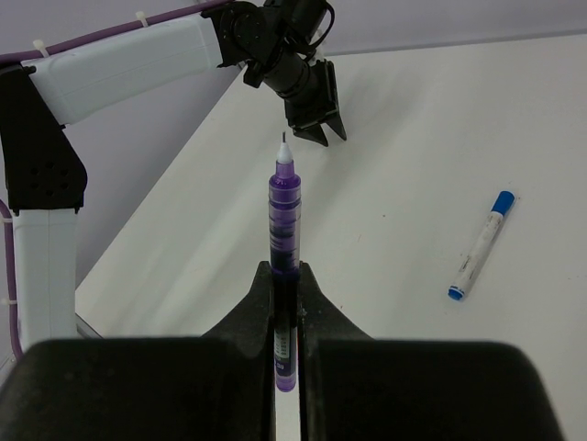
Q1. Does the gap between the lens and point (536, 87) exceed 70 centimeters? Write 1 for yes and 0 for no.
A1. 0

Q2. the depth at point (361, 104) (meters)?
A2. roughly 0.640 meters

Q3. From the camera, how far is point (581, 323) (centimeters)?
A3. roughly 32.7 centimeters

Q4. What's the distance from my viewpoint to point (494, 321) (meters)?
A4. roughly 0.359 meters

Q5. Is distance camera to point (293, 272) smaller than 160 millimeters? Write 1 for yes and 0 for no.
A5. 1

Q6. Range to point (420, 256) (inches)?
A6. roughly 17.0 inches

